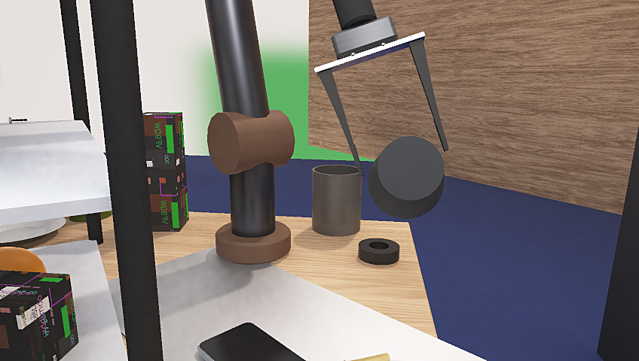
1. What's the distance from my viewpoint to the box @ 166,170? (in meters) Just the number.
0.761
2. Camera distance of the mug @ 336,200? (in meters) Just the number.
0.759
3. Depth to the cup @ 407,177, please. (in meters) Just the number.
0.403
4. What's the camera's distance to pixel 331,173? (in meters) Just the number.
0.837
